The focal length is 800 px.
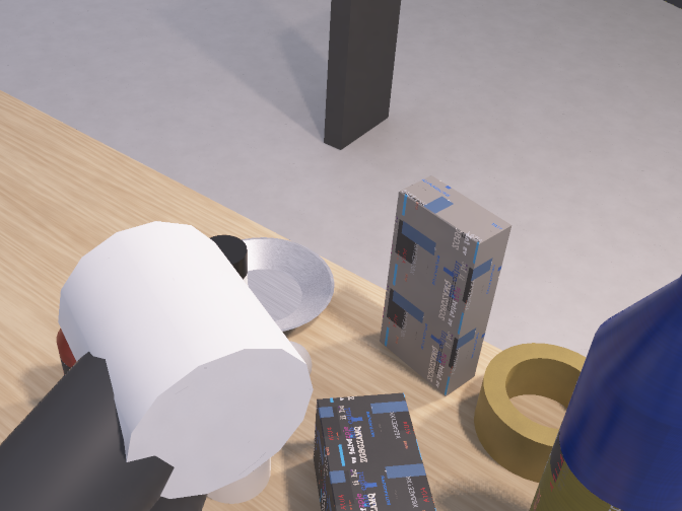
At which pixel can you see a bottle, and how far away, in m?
(662, 392), 0.405 m

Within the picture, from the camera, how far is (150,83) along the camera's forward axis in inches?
103.79

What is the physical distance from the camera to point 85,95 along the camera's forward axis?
8.369 ft

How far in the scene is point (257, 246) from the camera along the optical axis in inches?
32.82

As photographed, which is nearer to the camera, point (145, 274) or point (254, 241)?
point (145, 274)

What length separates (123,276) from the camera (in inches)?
11.96

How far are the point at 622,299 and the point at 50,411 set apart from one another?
1830mm

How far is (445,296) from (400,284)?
2.10 inches

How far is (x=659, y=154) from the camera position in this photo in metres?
2.46

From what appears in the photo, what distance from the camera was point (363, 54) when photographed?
225.0 centimetres

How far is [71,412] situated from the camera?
0.28m

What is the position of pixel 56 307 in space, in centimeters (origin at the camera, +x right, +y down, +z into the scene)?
(-27.8, 5.1, 77.0)

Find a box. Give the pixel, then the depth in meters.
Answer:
[441, 282], 0.653 meters

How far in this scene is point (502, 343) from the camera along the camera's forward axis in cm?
179.9

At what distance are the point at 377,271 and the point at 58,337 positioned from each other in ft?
4.54

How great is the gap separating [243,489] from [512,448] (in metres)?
0.21

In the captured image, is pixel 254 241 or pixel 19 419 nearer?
pixel 19 419

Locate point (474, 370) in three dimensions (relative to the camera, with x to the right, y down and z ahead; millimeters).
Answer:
(121, 104, 726)
